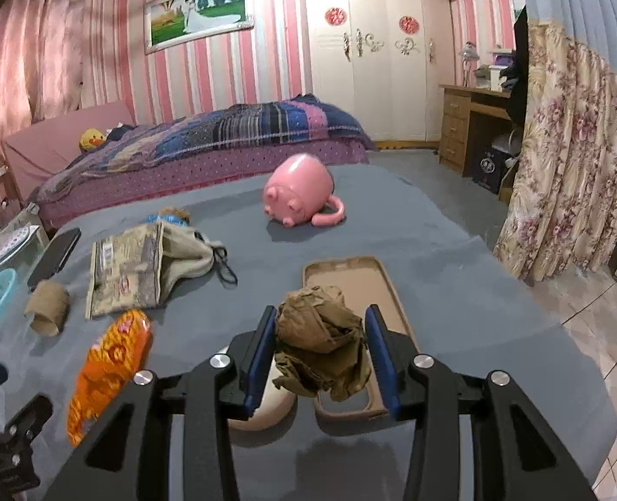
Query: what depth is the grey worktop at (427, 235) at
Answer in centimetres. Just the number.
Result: 28.4
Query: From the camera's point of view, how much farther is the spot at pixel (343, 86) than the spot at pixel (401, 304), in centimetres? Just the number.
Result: 197.0
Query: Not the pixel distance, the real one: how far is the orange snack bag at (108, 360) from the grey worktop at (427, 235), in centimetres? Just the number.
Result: 34.4
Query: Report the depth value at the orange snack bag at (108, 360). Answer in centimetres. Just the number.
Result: 15.8
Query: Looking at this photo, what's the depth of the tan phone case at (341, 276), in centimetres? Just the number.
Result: 24.0
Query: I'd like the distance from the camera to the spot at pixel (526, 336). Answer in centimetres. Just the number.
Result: 15.3
